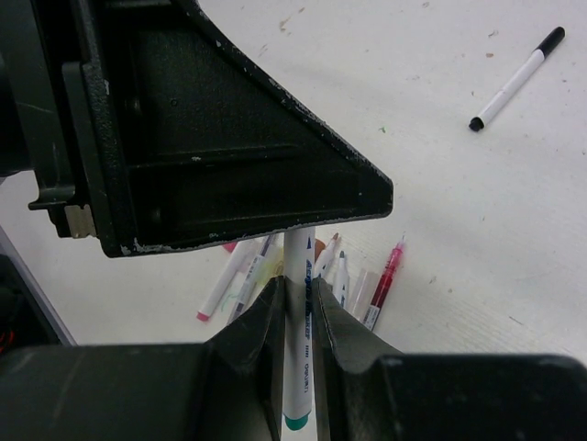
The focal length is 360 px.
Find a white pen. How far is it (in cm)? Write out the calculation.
Pixel: (555, 37)
Edge pixels: (472, 130), (564, 28)
Span in pixels = √((564 - 472)² + (130 - 28)²) = 137 px
Real span ≈ 12.6 cm
Depth = focal length × real span / span in pixels = 360 × 12.6 / 137 = 33.1 cm
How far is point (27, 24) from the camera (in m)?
0.083
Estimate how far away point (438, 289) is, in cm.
28.5
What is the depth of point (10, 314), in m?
0.421
